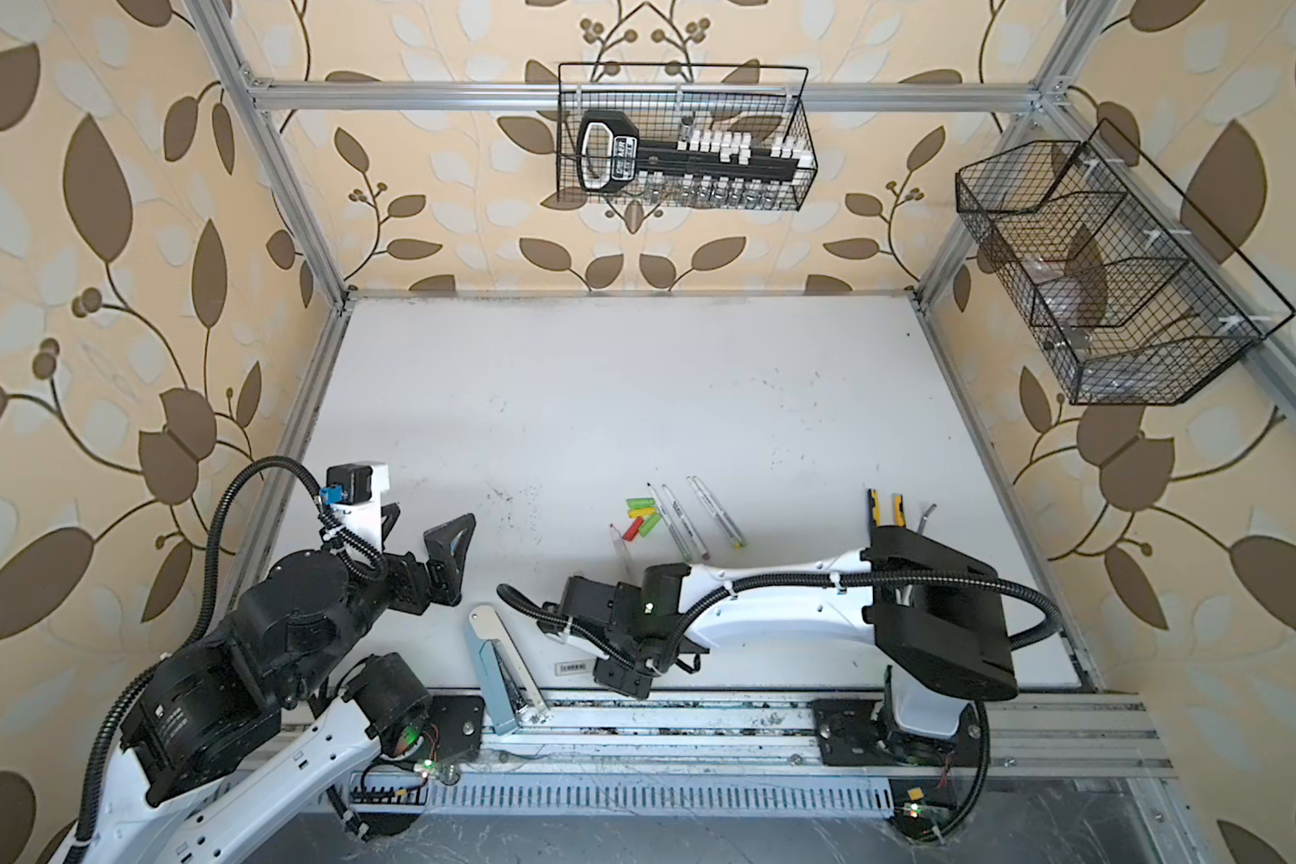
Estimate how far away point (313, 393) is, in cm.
114.2
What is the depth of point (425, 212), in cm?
112.9
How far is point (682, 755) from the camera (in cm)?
74.1
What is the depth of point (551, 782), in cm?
72.0
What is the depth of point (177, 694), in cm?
43.0
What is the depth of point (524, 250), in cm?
120.4
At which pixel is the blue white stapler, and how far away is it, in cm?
(514, 699), 75.3 cm
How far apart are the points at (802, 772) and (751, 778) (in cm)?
6.2
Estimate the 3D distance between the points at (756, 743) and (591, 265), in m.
0.835
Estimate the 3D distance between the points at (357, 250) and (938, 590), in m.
1.105
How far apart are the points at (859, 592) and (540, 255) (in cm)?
89.6
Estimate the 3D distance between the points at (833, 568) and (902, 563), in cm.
6.1
